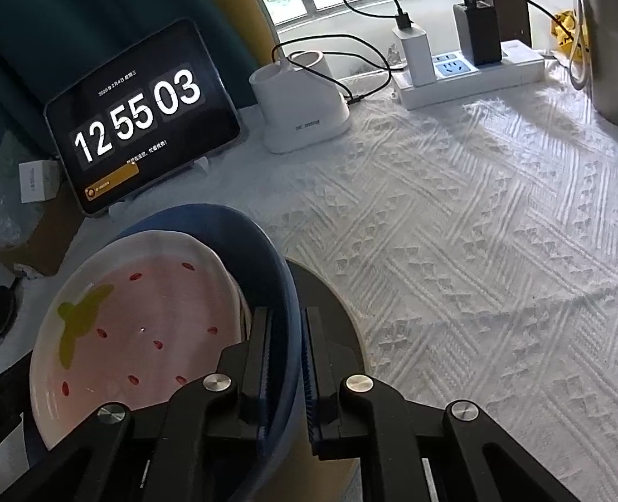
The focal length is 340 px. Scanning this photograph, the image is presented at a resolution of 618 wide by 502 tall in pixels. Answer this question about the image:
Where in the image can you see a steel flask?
(617, 35)

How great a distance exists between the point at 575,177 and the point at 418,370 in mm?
198

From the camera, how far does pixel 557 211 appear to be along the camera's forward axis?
202 mm

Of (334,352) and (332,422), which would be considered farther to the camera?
(334,352)

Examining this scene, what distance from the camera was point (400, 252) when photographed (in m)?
0.235

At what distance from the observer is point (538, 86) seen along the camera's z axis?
0.285 m

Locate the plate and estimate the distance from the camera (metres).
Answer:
(144, 330), 0.155 metres

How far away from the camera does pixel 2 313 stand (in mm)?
326

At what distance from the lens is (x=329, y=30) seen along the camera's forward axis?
61.18 inches

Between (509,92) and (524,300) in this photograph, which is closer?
(524,300)

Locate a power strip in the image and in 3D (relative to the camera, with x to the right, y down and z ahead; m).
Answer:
[472,74], at (0.178, -0.182, 0.299)

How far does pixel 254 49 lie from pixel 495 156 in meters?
0.307

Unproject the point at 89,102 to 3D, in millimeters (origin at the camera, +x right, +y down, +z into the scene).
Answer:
(-282, -189, 346)

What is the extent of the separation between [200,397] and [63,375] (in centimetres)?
11.6

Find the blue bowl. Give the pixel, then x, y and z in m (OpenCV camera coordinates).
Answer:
(266, 263), at (-0.016, 0.005, 0.128)

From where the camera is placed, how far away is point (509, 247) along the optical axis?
0.669 ft

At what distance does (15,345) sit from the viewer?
1.002ft

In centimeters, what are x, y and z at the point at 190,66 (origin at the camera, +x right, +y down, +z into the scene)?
(-13.9, -21.9, 34.8)

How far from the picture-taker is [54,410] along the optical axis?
115 millimetres

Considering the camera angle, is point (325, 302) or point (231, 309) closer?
point (231, 309)

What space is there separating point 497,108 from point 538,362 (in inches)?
9.88
